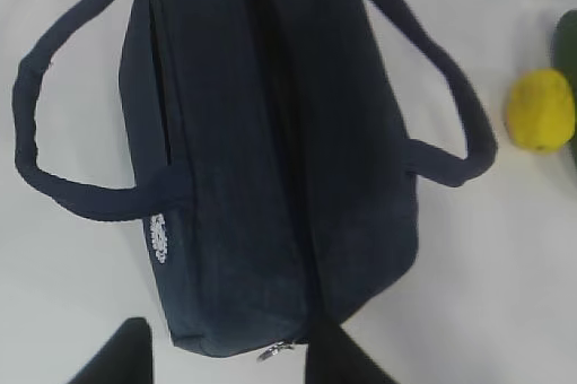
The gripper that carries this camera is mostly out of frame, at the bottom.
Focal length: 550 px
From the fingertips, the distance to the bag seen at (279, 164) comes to 14.6 centimetres.
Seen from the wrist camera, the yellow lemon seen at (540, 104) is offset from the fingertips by 24.9 centimetres right.
